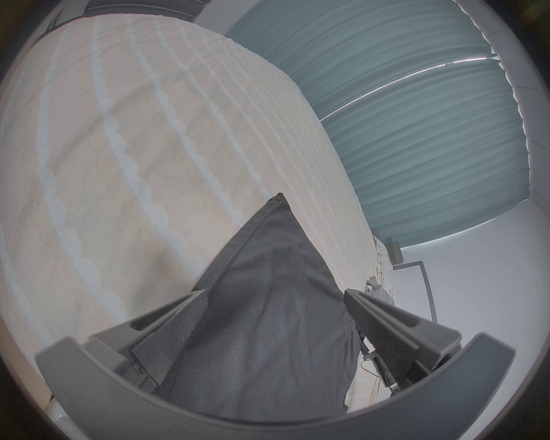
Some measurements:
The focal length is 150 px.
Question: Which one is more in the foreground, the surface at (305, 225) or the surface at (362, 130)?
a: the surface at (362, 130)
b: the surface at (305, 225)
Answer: b: the surface at (305, 225)

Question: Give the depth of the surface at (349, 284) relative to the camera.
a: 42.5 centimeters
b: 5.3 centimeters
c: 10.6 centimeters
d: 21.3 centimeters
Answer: a: 42.5 centimeters

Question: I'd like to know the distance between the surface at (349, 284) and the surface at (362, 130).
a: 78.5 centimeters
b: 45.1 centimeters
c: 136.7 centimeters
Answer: c: 136.7 centimeters

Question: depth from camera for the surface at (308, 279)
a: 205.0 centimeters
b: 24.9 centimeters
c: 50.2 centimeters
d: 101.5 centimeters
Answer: b: 24.9 centimeters

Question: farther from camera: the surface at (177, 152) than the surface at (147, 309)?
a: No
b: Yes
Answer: b: Yes

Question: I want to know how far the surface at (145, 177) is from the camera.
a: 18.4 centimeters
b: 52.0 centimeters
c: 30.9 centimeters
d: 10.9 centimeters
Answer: d: 10.9 centimeters

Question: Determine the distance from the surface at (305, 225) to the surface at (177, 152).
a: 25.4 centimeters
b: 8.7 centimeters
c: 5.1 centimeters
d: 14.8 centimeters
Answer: a: 25.4 centimeters

